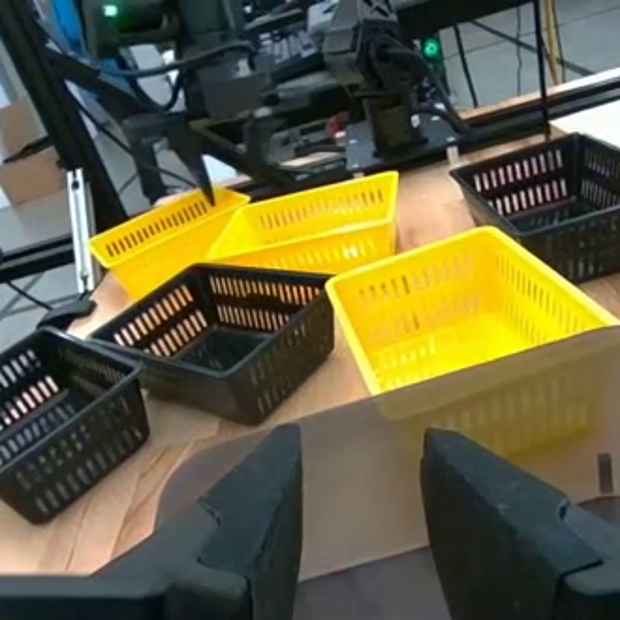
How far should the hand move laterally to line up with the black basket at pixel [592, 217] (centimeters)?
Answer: About 16.3 cm to the right.
